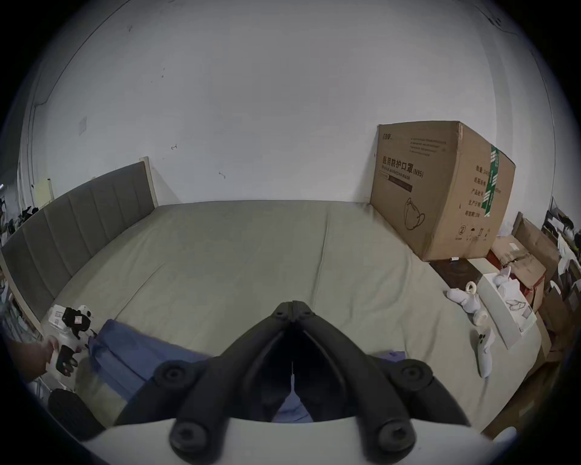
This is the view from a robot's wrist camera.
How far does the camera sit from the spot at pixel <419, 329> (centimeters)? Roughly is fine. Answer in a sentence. From the viewpoint of this photo, the spot at pixel <419, 329> is 28 cm away.
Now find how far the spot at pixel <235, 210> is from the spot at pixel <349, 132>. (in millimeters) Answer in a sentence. The vector from the spot at pixel <349, 132> to the spot at pixel <235, 210> has a length of 768 mm.
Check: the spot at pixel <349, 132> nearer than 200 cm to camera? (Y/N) Y
